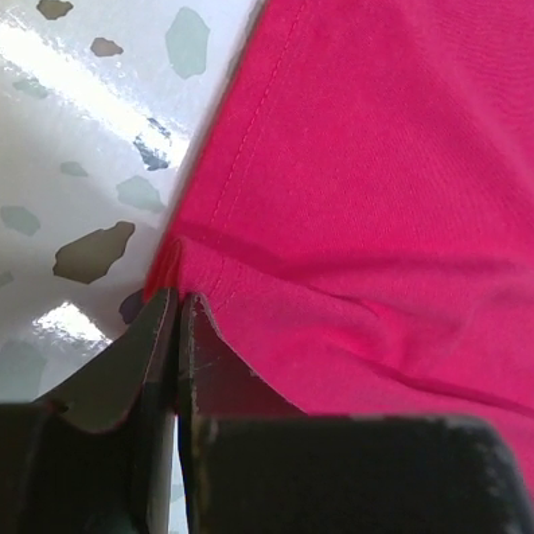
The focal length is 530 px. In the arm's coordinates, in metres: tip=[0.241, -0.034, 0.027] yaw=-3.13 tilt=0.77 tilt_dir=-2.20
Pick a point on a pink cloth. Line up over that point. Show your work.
Pink cloth: pixel (402, 225)
Spot straight below the gripper: (148, 278)
Gap right in the picture ≈ 0.126 m
Gap up in the picture ≈ 0.001 m
Picture right, in the arm's axes = (cos(yaw), sin(yaw)) = (cos(-3.13), sin(-3.13)) = (-1.000, -0.012)
Picture up, in the arm's axes = (-sin(yaw), cos(yaw)) = (0.012, -1.000)
Move = gap right × picture right + gap up × picture up = 0.126 × (-1.000, -0.012) + 0.001 × (0.012, -1.000) = (-0.126, -0.003) m
Goal = tip + move = (0.241, -0.034) + (-0.126, -0.003) = (0.115, -0.037) m
Length of the move = √((-0.126)² + (-0.003)²) = 0.126 m
Lined up to begin with (within 0.02 m)? 0.126 ≥ 0.02, so no
